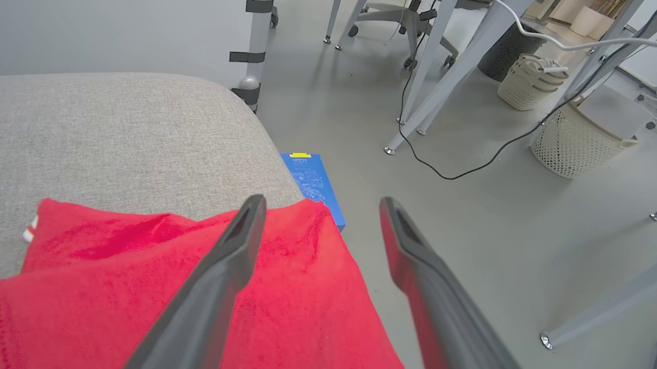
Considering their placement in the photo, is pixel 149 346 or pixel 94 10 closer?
pixel 149 346

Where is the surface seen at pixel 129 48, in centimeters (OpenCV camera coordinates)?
(-32.4, -22.2, 43.4)

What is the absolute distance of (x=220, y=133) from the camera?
311 mm

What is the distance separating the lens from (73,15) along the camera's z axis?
36.5 centimetres

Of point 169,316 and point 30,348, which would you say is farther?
point 30,348

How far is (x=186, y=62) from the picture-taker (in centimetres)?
49.9

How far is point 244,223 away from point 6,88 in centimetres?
34.0

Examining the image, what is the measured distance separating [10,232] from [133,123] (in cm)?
13.8

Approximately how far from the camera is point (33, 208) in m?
0.180

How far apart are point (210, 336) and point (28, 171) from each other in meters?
0.241

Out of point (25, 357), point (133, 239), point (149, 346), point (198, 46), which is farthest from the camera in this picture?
point (198, 46)

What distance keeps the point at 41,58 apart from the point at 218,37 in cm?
26.7

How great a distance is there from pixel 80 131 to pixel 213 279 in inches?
10.34

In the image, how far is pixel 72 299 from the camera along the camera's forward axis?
0.133 meters

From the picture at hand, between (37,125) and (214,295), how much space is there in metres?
0.284

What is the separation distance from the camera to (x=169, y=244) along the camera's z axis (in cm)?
17.6

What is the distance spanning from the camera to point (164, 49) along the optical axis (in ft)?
1.522

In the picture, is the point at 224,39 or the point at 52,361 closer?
the point at 52,361

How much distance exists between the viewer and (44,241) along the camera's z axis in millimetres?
152

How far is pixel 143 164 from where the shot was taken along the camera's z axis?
9.44 inches

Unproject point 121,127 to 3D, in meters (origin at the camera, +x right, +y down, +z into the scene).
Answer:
(-0.197, -0.055, 0.258)

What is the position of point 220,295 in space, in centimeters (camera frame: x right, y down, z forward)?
(-2.7, 2.8, 7.0)

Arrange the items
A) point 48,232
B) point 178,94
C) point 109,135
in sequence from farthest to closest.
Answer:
point 178,94 > point 109,135 > point 48,232
